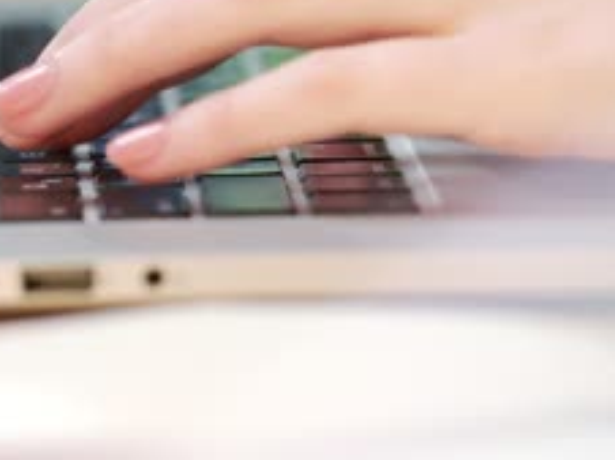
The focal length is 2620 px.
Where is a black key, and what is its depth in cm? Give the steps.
Position in the image: (363, 202)
Opposite edges: (311, 202), (414, 202)
Size in the image = 414 - 311 = 103 px
Physical size ≈ 2.0 cm
Depth = focal length × physical size / size in the image = 2620 × 2.0 / 103 = 50.9 cm
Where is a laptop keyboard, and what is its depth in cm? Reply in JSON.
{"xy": [74, 170], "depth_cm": 52.9}
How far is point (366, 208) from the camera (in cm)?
50.5
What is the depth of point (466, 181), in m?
0.52
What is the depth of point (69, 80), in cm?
52.3
